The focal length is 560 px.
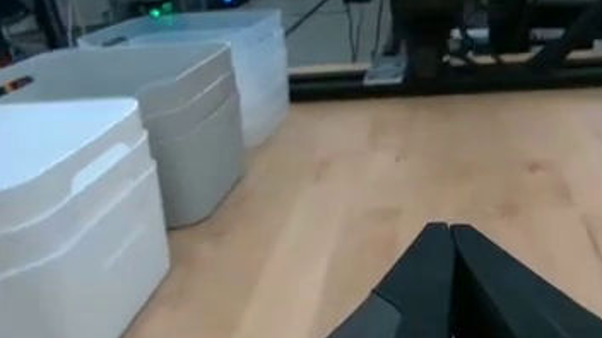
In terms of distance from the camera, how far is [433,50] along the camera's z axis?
2.282ft

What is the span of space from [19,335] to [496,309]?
329 mm

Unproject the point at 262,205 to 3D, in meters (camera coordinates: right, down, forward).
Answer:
(-0.032, 0.033, 0.512)

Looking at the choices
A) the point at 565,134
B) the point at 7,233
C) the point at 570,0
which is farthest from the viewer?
the point at 570,0

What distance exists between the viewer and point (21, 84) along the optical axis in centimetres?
56.5

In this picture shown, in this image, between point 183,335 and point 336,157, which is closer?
point 183,335

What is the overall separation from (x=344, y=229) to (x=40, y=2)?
4120mm

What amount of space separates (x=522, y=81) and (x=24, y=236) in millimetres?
575

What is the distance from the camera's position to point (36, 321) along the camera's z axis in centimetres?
32.9

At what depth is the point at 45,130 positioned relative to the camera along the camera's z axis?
0.428 meters

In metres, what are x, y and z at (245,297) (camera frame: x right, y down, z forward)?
(-0.036, 0.088, 0.392)

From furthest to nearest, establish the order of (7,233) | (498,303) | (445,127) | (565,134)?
(445,127) > (565,134) > (7,233) > (498,303)

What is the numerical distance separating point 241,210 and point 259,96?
17.5 cm

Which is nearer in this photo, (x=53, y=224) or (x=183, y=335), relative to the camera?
(x=53, y=224)

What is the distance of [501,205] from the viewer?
43.8cm

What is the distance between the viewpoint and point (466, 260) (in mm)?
87

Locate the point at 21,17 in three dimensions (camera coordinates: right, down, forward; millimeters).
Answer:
(-1862, -1030, 4111)

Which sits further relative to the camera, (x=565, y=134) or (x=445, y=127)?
(x=445, y=127)

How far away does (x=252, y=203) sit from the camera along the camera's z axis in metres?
0.519

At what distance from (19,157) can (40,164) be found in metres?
0.016

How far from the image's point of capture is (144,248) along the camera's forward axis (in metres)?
0.399

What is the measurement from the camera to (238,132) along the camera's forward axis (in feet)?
1.813

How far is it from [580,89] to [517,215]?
0.326 meters
